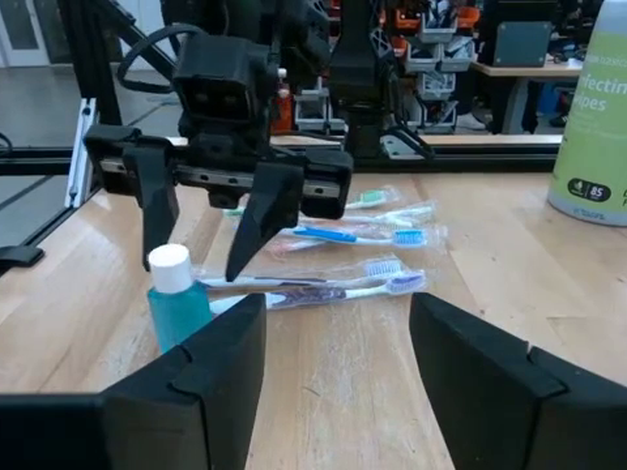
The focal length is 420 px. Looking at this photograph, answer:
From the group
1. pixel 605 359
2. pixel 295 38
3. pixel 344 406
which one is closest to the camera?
pixel 344 406

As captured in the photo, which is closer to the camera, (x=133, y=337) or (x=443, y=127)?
(x=133, y=337)

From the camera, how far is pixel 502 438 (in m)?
0.068

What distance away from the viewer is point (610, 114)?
1.358 ft

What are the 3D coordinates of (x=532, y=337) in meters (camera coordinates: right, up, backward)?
(0.156, -0.073, -0.307)

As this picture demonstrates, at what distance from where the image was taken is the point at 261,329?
0.313ft

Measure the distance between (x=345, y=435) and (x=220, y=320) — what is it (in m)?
0.182

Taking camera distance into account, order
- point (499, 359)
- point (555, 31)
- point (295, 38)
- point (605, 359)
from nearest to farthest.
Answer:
point (499, 359) → point (605, 359) → point (295, 38) → point (555, 31)

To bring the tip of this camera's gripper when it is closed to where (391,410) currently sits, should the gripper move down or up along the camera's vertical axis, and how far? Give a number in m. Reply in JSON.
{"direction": "down", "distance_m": 0.086}

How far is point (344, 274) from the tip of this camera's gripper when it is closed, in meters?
0.263

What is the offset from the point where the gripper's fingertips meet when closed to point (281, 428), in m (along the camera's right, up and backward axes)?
(-0.025, -0.092, -0.132)

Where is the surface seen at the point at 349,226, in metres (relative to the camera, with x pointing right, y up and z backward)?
(0.035, 0.008, -0.424)

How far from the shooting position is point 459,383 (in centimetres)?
8.2

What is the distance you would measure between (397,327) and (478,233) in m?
0.179

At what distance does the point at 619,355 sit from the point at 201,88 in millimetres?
327

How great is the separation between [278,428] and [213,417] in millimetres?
198

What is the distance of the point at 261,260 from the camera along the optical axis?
397 millimetres

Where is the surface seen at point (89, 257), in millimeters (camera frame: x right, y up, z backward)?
(-218, -22, -401)

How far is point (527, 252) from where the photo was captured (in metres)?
0.409

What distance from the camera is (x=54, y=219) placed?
1.562ft

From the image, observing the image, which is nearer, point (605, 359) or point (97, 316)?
point (605, 359)

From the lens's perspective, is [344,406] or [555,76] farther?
[555,76]

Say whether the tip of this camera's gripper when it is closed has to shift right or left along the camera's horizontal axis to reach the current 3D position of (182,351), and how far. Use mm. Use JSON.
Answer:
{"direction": "left", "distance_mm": 28}

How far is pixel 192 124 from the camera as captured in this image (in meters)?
0.291

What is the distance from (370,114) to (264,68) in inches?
13.22

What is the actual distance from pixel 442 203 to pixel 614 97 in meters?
0.189

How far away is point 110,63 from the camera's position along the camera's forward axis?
1.764ft
